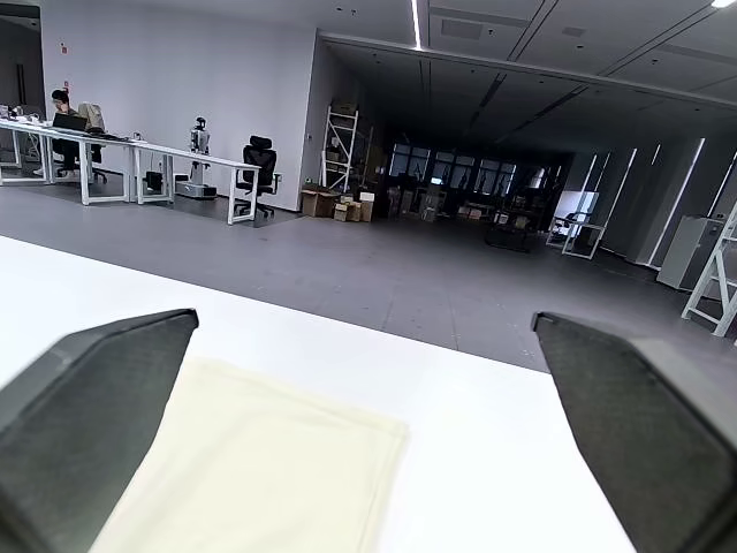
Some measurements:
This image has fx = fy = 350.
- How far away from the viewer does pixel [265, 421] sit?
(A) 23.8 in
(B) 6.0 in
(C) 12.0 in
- C
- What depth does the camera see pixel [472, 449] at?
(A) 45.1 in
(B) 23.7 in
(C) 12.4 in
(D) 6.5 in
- C
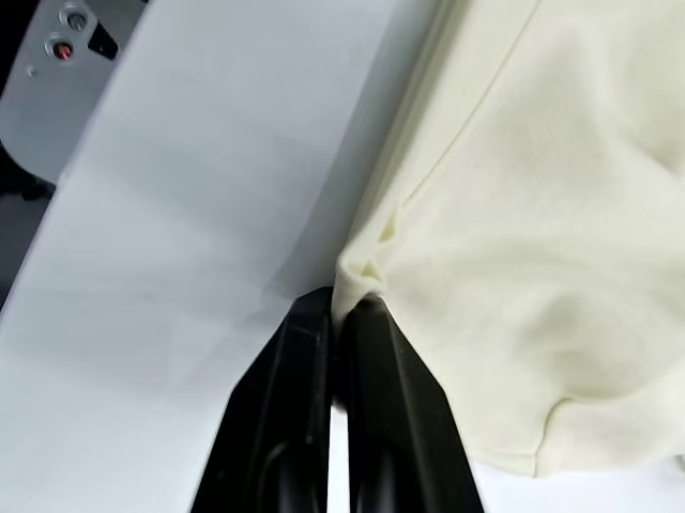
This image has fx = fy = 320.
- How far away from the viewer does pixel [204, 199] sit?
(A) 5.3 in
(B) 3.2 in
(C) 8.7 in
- B
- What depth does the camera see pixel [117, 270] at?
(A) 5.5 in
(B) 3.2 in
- B
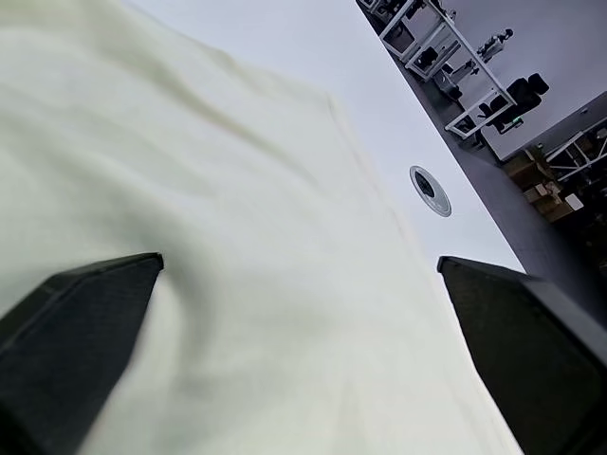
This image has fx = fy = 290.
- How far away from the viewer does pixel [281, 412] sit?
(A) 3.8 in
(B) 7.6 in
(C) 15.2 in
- A
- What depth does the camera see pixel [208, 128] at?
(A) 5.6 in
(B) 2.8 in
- A
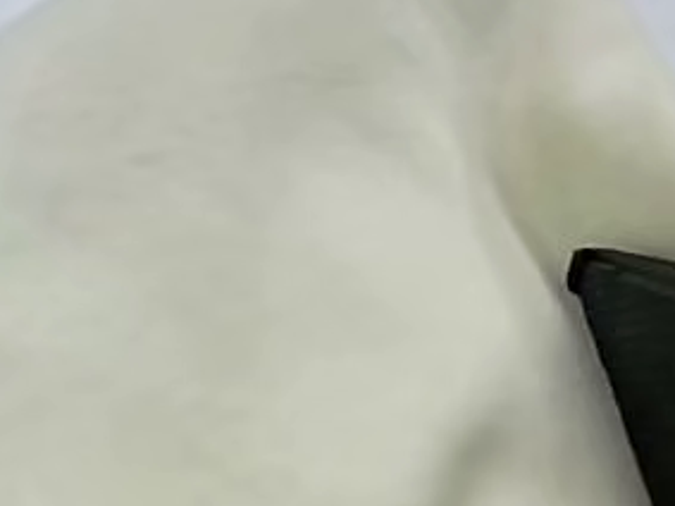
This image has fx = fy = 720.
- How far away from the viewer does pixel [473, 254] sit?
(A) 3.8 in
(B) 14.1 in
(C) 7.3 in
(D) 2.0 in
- A
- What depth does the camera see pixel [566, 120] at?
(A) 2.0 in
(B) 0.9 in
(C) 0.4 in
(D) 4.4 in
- D
